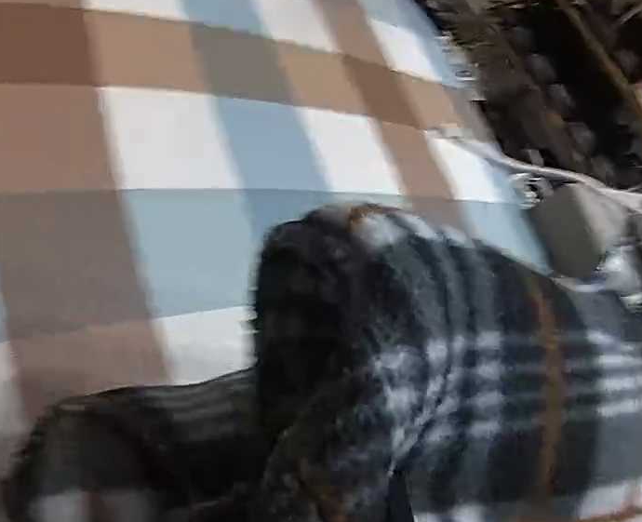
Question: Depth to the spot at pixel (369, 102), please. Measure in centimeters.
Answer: 42.6 centimeters.

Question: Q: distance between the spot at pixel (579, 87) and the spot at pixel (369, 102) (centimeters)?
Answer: ~118.5 centimeters

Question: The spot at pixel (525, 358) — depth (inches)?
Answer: 5.4 inches.

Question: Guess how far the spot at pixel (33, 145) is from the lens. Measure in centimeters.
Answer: It's 24.1 centimeters away.

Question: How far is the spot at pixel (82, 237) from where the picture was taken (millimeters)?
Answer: Roughly 237 millimeters from the viewpoint.

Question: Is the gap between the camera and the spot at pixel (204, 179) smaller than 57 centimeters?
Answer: yes

